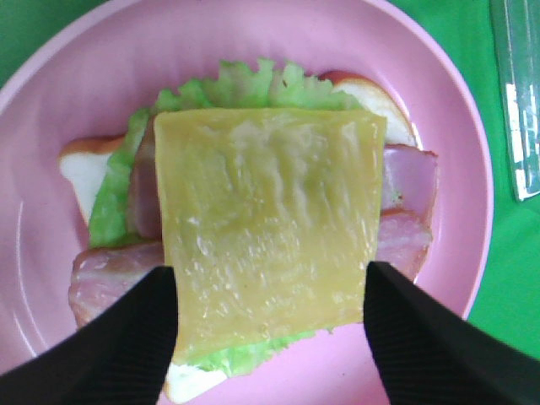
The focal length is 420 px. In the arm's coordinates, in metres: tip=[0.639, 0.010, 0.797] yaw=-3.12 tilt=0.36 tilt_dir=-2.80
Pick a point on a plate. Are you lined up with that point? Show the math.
Plate: pixel (104, 67)
Going straight down, the gripper lands at: (244, 261)
Offset right in the picture ≈ -0.040 m
Offset up in the picture ≈ 0.062 m
Picture right, in the arm's axes = (cos(yaw), sin(yaw)) = (cos(-3.12), sin(-3.12)) = (-1.000, -0.022)
Picture up, in the arm's axes = (-sin(yaw), cos(yaw)) = (0.022, -1.000)
Move = offset right × picture right + offset up × picture up = -0.040 × (-1.000, -0.022) + 0.062 × (0.022, -1.000) = (0.041, -0.061) m
New position = tip + move = (0.639, 0.010) + (0.041, -0.061) = (0.680, -0.051) m
Distance to move = √(0.041² + (-0.061)²) = 0.073 m
Lined up (within 0.02 m)? 0.073 ≥ 0.02, so no
